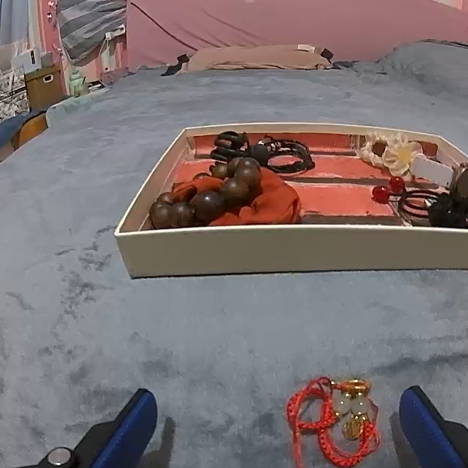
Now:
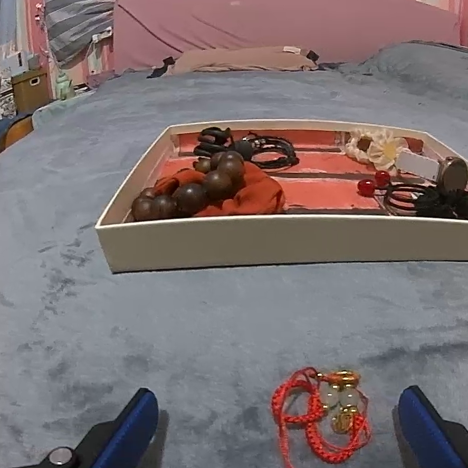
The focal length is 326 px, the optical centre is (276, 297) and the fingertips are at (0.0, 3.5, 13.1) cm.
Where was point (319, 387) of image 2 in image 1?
[332, 395]
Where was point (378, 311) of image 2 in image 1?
[389, 320]
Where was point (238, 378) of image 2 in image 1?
[255, 385]
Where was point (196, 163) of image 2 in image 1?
[213, 167]
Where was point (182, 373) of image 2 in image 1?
[201, 379]
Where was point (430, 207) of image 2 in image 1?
[443, 215]
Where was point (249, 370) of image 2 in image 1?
[266, 377]
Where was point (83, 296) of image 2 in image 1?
[102, 301]
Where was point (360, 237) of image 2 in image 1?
[374, 246]
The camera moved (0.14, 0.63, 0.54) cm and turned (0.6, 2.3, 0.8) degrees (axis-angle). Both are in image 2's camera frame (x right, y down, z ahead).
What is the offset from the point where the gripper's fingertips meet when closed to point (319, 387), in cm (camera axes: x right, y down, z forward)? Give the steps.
Match in image 1: (332, 395)
Lens distortion: too large to triangulate
Depth ~ 13.1 cm
Right of the camera ~ 1.8 cm
Down from the camera ~ 3.8 cm
Offset = (right, down, depth) - fingertips = (1.8, 3.8, 13.1) - (0.0, 3.5, 13.1) = (1.8, 0.3, 0.0) cm
If I closed now, would that point be between the fingertips? yes
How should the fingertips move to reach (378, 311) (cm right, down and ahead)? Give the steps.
Match in image 1: (389, 320)
Lens distortion: small
Corrected for the turn = (389, 320) rotated by (-0.6, -2.3, -0.8) degrees = (375, 322)
Disparity in y = 322 - 311 = 11 px
Pixels from centre = 322 - 297 = 25 px
Depth = (focal length * move down - pixels from centre * move ahead) / disparity = (326 * 0.63 - 25 * 0.54) / 11 = (205.38 - 13.5) / 11 = 191.88 / 11 = 17.4 cm
Right of the camera = (x - centre x) * depth / focal length = (378 - 276) * 17.4 / 326 = 5.4 cm
Down from the camera = (y - centre y) * depth / focal length = (311 - 297) * 17.4 / 326 = 0.7 cm
Offset = (right, down, depth) - fingertips = (5.4, 0.7, 17.4) - (0.0, 3.5, 13.1) = (5.4, -2.8, 4.3) cm
If I closed now, would that point be between the fingertips? no
